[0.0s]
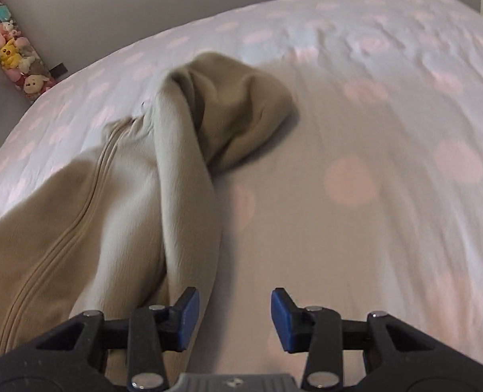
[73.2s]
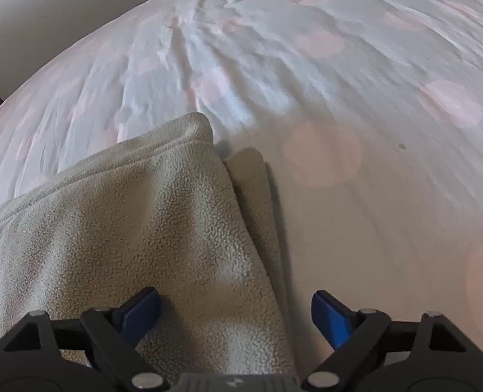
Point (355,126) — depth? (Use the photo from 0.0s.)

About 351 mm.

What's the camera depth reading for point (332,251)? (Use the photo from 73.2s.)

About 182 mm.

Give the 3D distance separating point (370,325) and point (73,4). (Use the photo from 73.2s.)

About 1949 mm.

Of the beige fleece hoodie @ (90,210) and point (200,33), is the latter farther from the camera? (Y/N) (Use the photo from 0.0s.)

Y.

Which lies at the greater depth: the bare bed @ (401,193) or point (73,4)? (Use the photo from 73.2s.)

Point (73,4).

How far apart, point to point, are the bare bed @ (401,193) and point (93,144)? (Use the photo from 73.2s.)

About 362 mm.

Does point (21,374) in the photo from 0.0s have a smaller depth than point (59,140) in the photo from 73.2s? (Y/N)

Y.

